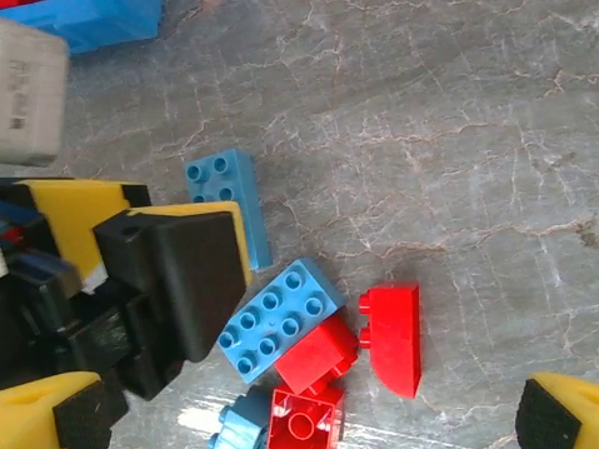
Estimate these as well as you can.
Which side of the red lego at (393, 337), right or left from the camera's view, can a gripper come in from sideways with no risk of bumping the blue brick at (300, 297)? Right
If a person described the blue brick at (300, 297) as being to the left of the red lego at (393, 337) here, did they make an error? No
